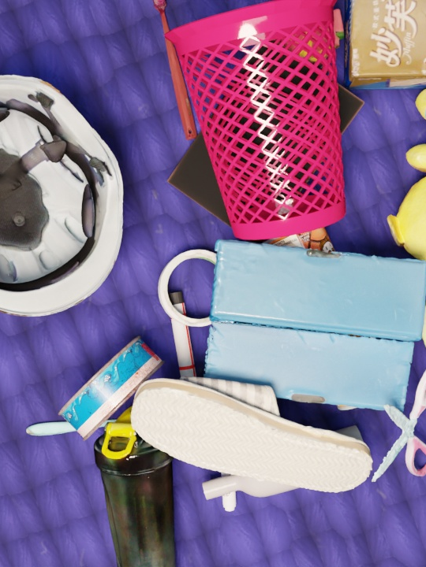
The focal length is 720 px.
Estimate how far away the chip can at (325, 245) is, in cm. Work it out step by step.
Edges: (281, 236), (354, 409)
True size parallel to the image plane ≈ 22.0 cm
Size in the image = √((354 − 281)² + (409 − 236)²) = 188 px
Distance from the camera = focal length × true size / size in the image = 720 × 22.0 / 188 = 84.3 cm
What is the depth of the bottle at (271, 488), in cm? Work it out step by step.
Edges: (205, 499), (361, 437)
True size parallel to the image plane ≈ 20.0 cm
Size in the image = √((361 − 205)² + (499 − 437)²) = 168 px
Distance from the camera = focal length × true size / size in the image = 720 × 20.0 / 168 = 85.7 cm
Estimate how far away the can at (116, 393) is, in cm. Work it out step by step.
Edges: (72, 426), (150, 348)
True size parallel to the image plane ≈ 12.8 cm
Size in the image = √((150 − 72)² + (426 − 348)²) = 110 px
Distance from the camera = focal length × true size / size in the image = 720 × 12.8 / 110 = 83.8 cm
